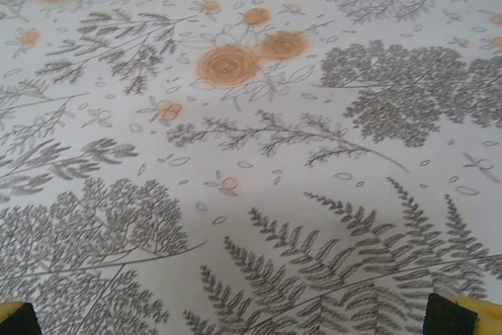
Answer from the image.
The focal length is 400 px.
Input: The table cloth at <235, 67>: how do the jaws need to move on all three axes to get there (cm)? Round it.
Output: I can touch the table cloth at <235, 67> with my fingertips by moving 1 centimeter to the right, 2 centimeters up and 19 centimeters forward.
